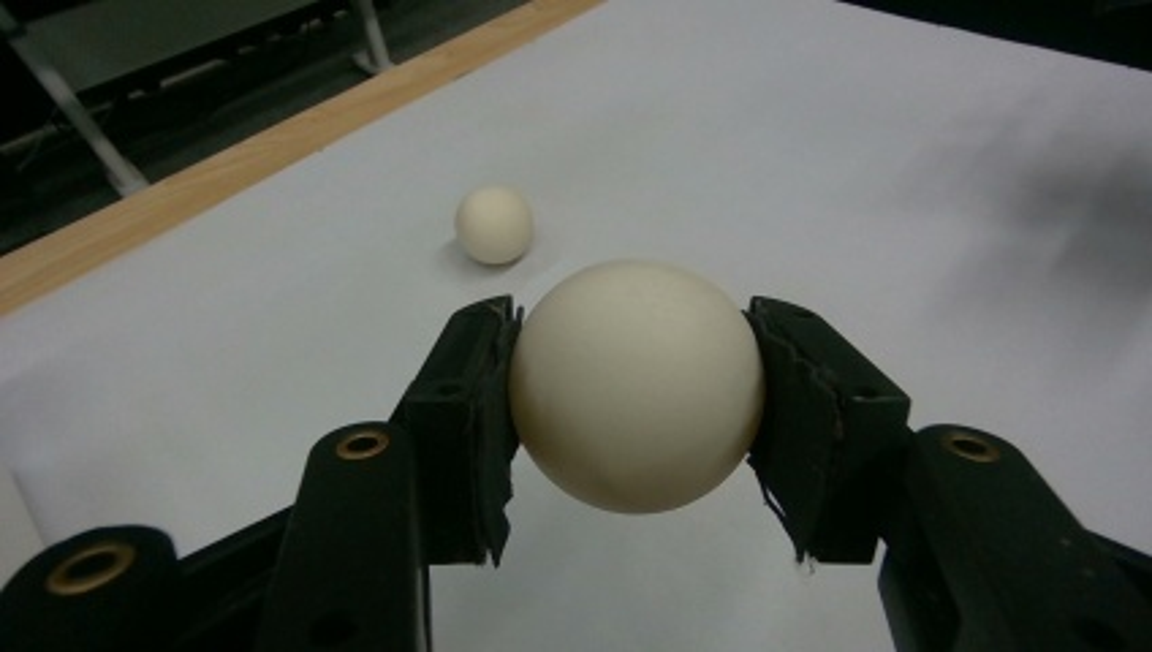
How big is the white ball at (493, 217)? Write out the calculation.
Actual size ≈ 3.7 cm
Opposite edges: (493, 186), (493, 262)
Apparent size = 262 - 186 = 76 px
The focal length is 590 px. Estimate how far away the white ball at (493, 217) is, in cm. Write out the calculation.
Distance = focal length × actual size / apparent size = 590 × 3.7 / 76 = 28.7 cm
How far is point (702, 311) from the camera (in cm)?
8.3
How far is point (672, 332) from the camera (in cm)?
7.9
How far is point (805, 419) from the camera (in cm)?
7.6
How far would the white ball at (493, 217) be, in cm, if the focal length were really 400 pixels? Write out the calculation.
Distance = focal length × actual size / apparent size = 400 × 3.7 / 76 = 19.5 cm
